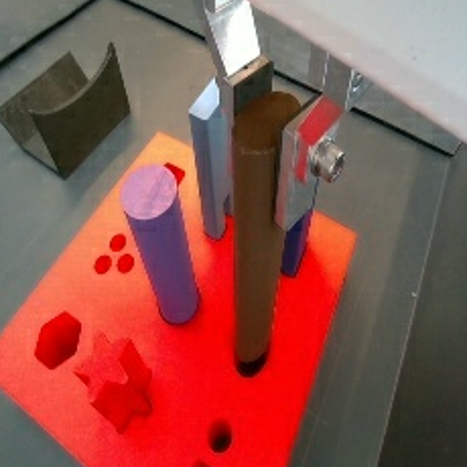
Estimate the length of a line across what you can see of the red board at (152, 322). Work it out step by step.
Real size ≈ 22.7 cm
Edges: (50, 270), (305, 401)
Apparent size = sqrt((305 - 50)^2 + (401 - 270)^2) = 287 px
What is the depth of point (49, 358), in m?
0.258
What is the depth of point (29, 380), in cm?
23.4
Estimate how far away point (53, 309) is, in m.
0.258
